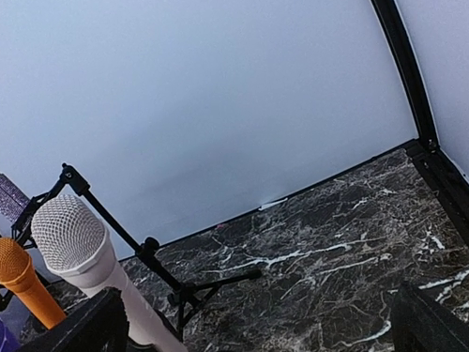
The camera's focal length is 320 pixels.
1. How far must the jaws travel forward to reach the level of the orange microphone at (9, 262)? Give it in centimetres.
10.5
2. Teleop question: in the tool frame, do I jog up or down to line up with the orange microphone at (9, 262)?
down
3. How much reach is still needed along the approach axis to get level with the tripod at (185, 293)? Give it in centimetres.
24.3
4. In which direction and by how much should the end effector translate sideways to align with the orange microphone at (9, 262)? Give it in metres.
0.252 to the left
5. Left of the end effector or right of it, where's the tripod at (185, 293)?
left
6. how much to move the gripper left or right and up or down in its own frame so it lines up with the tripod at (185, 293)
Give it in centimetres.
11.3 to the left, 30.6 down
